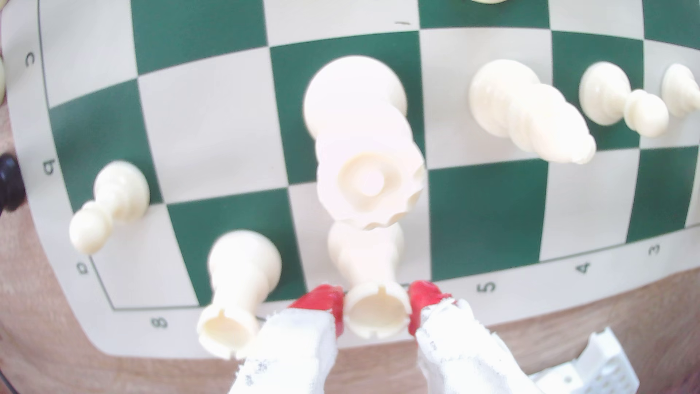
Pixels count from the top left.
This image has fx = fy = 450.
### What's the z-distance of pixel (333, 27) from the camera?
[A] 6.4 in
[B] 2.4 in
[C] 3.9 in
C

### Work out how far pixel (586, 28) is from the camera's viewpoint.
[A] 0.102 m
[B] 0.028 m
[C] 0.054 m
A

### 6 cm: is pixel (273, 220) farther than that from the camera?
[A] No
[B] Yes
B

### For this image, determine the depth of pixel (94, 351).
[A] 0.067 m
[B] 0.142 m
B

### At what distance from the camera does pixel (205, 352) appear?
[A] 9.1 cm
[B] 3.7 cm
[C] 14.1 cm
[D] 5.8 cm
C

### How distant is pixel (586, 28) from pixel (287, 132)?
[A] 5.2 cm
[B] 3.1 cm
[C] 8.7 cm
C

